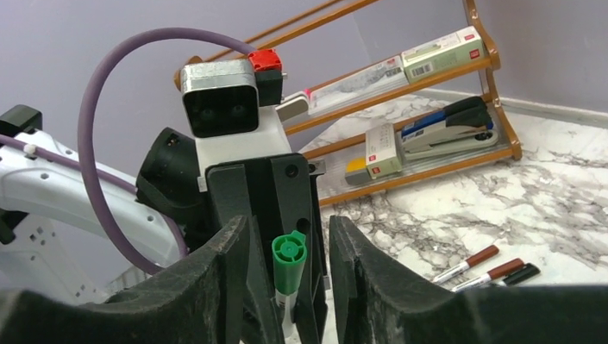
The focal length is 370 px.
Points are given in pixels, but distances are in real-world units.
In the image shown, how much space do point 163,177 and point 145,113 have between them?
527 mm

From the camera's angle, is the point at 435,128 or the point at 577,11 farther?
the point at 435,128

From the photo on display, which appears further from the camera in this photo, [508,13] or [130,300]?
[508,13]

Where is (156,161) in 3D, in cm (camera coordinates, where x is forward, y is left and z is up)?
(28.3, 11.1, 0.8)

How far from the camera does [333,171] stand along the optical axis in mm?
764

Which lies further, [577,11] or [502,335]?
[577,11]

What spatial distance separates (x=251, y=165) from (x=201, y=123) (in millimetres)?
38

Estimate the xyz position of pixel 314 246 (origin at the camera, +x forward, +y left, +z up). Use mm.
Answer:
(219, -6, -44)

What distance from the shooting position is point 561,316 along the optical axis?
3.2 cm

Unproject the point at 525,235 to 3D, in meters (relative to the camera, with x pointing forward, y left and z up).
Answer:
(0.464, -0.279, -0.081)

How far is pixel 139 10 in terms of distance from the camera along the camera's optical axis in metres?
0.698

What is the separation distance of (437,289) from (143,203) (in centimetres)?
30.4

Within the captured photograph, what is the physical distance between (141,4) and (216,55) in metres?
0.158

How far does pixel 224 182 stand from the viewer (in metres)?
0.210

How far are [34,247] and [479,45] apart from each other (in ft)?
1.981

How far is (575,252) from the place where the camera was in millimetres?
420

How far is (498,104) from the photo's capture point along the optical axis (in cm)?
59.5

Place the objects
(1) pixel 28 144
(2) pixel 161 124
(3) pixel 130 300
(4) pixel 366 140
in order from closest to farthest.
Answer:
(3) pixel 130 300 → (1) pixel 28 144 → (4) pixel 366 140 → (2) pixel 161 124

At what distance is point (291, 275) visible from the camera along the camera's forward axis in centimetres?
13.5

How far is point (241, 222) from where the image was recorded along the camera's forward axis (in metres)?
0.132

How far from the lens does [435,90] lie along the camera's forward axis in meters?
0.814

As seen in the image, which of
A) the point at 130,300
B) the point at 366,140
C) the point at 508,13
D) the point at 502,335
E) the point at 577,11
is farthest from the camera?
the point at 366,140

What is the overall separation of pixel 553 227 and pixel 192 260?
496mm
